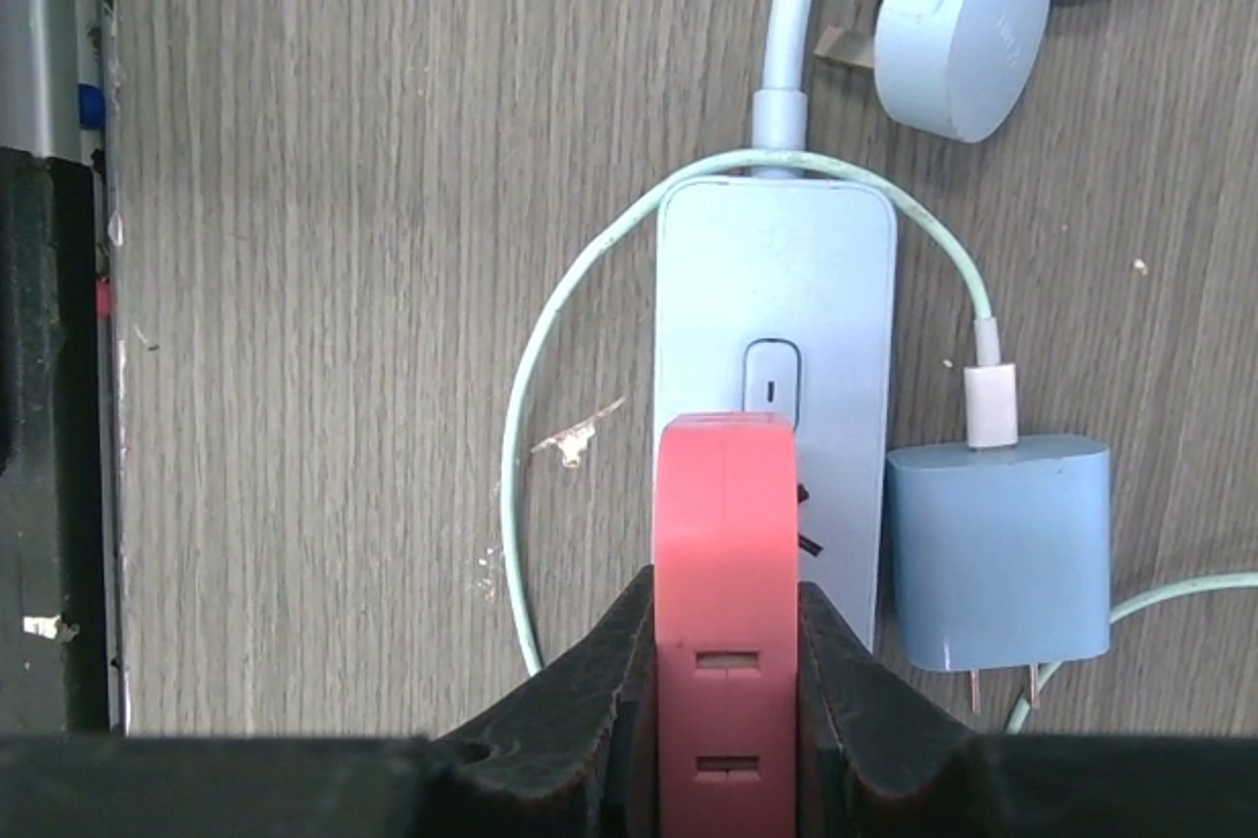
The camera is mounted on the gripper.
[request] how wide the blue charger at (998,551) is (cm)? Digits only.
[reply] 4.2
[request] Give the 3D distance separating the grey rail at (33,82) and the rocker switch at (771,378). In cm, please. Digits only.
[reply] 16.2
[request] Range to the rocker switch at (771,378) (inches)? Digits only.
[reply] 6.5
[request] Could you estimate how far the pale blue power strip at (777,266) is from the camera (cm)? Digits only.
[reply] 16.1
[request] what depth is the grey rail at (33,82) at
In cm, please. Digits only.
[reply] 17.7
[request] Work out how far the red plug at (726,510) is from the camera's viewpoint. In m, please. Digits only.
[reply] 0.106
